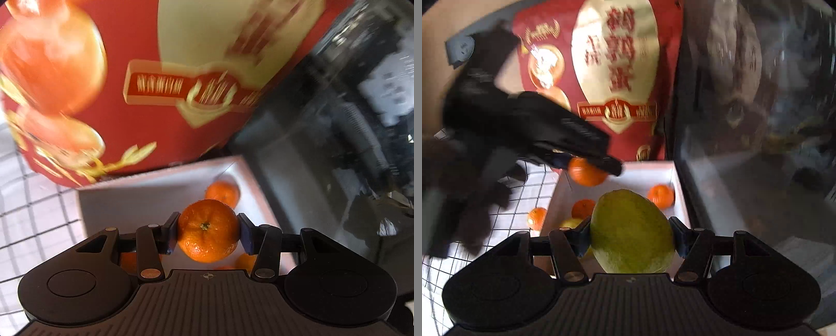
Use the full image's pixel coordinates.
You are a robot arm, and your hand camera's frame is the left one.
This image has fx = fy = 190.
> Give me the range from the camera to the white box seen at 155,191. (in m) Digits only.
0.206
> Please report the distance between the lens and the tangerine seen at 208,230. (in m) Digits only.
0.122
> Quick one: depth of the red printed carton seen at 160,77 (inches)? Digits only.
4.1
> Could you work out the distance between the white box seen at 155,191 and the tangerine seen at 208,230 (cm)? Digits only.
10.3
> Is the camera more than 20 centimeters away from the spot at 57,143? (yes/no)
no
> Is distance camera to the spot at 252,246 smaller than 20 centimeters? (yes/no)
yes
